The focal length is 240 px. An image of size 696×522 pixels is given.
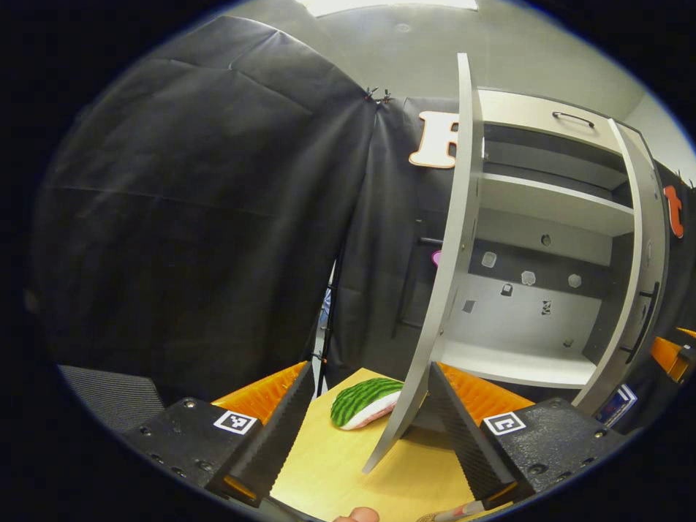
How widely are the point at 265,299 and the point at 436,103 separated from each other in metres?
1.09

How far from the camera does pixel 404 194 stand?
31.82 inches

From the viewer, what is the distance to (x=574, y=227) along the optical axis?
1.487ft

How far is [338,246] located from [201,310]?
544mm

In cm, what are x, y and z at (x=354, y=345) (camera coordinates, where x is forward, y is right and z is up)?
(88.2, 2.1, -38.4)

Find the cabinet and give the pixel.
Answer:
[549, 126]

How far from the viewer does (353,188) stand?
0.88m

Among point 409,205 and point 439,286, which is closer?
point 439,286

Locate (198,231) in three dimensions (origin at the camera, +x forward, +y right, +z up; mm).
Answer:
(424, -323, 72)

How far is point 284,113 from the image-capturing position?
49.2 centimetres

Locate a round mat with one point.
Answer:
[433, 518]

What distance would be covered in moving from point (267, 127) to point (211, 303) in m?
0.49

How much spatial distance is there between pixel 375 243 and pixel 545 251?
59.7cm

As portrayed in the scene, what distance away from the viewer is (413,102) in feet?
2.65

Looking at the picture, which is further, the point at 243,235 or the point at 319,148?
the point at 319,148

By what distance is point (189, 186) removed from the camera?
1.241 ft

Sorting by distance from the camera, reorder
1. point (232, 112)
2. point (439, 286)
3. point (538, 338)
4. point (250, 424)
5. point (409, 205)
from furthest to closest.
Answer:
point (409, 205) > point (538, 338) > point (232, 112) > point (439, 286) > point (250, 424)

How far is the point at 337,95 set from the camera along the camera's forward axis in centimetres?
64.7

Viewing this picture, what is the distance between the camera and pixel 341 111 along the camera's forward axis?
2.285 ft
